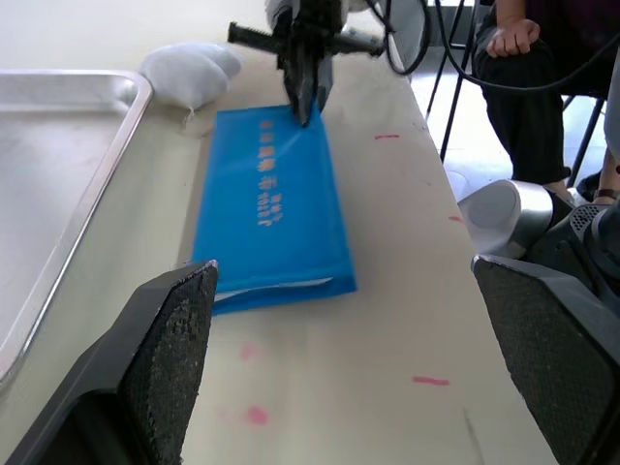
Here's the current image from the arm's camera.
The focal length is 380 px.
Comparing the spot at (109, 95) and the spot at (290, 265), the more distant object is the spot at (109, 95).
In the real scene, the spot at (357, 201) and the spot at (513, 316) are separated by 17 centimeters, point to point.
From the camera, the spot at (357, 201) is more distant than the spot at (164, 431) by 18 centimeters.
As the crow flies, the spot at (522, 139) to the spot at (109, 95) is 98 centimeters.
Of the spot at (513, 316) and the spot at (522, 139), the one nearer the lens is the spot at (513, 316).
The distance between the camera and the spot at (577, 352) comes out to 6 centimeters.
